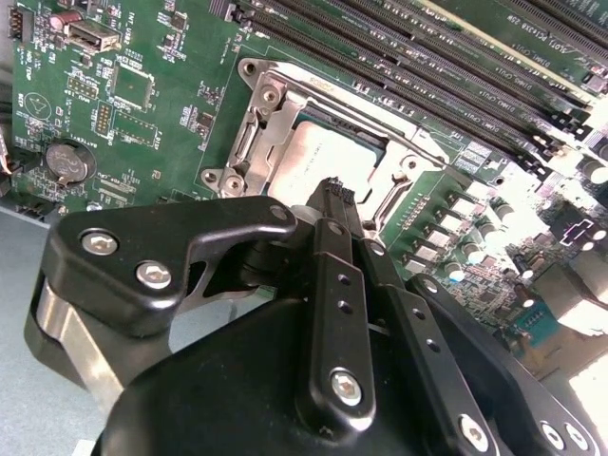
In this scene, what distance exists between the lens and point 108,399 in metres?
0.063

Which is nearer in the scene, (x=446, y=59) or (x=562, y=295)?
(x=446, y=59)

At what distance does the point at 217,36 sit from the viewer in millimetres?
152

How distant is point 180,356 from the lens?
6.4cm

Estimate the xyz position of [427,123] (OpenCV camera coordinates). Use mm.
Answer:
(55, -45, 165)

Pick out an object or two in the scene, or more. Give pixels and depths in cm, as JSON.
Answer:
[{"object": "cpu cover", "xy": [261, 134], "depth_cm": 16.6}]

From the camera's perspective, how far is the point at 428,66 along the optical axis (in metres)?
0.150

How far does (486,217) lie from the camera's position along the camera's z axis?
18.8 centimetres

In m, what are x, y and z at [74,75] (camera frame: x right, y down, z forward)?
(-0.101, -0.066, 0.164)

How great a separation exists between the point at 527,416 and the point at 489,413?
1.0 centimetres

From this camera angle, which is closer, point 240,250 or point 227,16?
point 240,250

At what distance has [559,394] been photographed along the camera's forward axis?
0.646ft

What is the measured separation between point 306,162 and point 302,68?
40mm

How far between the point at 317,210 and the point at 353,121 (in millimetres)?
46

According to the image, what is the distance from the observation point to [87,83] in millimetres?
166

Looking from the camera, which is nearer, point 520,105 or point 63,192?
point 520,105

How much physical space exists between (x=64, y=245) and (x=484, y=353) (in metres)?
0.100

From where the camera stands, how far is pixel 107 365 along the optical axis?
0.208 feet
